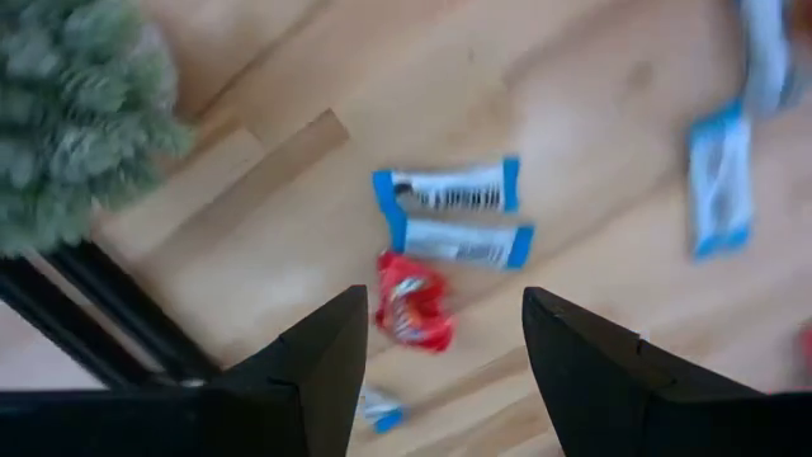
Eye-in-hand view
Question: To swap the plant at (89, 125) and the red packet at (412, 319), which way should someone at the camera slide the plant at (89, 125), left or right?
Answer: right

Question: If the arm picks up the plant at (89, 125) and sets it down on the red packet at (412, 319), is its sideways motion in the image rightward?
Answer: yes

